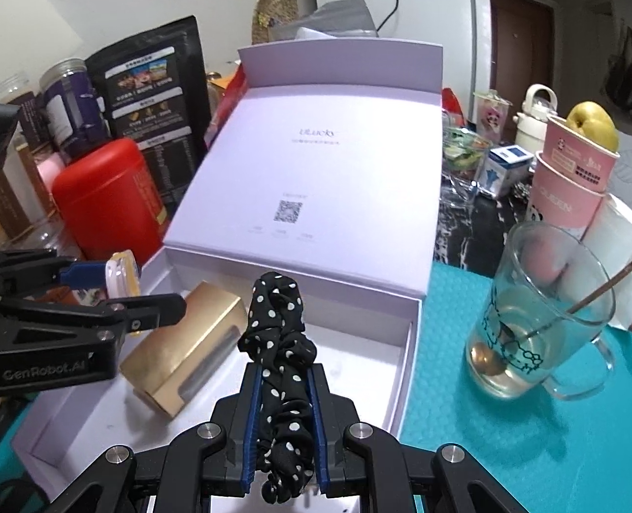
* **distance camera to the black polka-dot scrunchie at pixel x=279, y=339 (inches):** 4.4
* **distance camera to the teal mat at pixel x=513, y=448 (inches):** 5.9
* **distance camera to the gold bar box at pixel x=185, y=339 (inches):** 7.4
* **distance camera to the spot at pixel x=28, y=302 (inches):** 3.3
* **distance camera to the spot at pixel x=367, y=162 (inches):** 9.4
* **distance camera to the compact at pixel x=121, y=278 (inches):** 5.2
